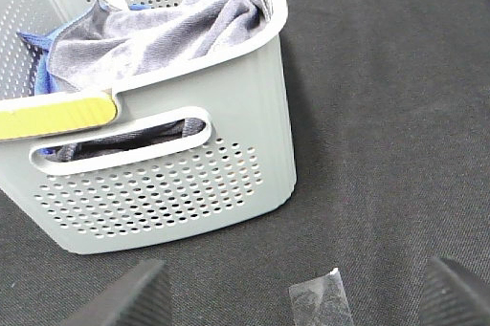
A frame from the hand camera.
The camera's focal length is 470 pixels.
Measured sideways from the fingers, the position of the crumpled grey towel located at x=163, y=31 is 11.6 centimeters left.
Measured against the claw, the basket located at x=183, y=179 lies left.
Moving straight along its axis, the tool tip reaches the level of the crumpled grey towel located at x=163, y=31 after 35.4 centimeters.
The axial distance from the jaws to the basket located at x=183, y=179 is 23.1 centimeters.
